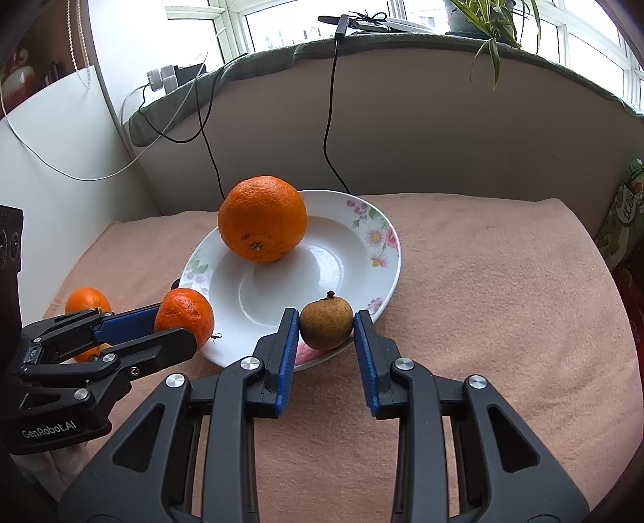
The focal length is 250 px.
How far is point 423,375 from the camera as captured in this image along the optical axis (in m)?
0.071

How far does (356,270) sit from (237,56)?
1.188m

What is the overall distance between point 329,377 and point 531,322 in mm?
154

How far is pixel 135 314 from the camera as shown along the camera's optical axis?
0.398 feet

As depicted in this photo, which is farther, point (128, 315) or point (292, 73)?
point (292, 73)

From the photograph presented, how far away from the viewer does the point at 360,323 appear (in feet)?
0.358

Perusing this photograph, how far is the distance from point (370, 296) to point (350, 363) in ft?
0.149

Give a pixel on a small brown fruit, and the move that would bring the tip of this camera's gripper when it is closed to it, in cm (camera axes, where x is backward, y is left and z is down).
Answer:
(326, 325), offset (1.4, 0.0, -0.3)

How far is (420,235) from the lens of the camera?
8.50 inches

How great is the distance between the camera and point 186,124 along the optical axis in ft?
1.211

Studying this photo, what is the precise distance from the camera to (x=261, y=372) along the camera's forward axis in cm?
7.6

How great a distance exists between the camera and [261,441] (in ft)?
0.381

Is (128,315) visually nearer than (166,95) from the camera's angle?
Yes

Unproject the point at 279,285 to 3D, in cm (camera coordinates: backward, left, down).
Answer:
(-20.2, 3.6, 2.6)

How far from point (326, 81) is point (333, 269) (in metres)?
0.279

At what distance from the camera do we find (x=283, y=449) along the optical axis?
111 mm

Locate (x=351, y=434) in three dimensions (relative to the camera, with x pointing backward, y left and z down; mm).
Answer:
(-114, -16, 103)

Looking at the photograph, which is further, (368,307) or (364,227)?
(364,227)
